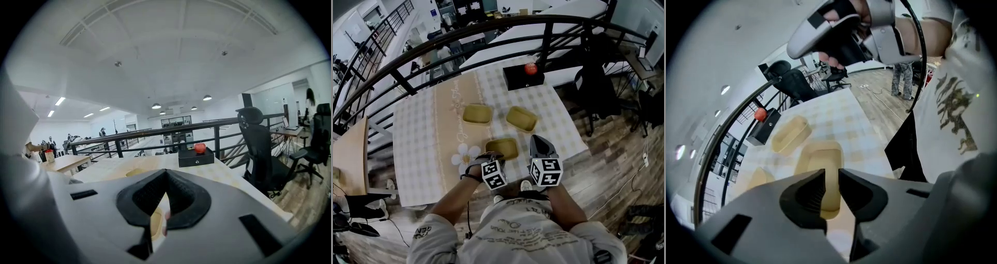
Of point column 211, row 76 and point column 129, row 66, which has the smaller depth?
Point column 129, row 66
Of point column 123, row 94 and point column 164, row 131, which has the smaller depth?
Point column 164, row 131
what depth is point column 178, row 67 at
Approximately 284 centimeters
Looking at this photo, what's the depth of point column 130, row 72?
Approximately 261 centimeters
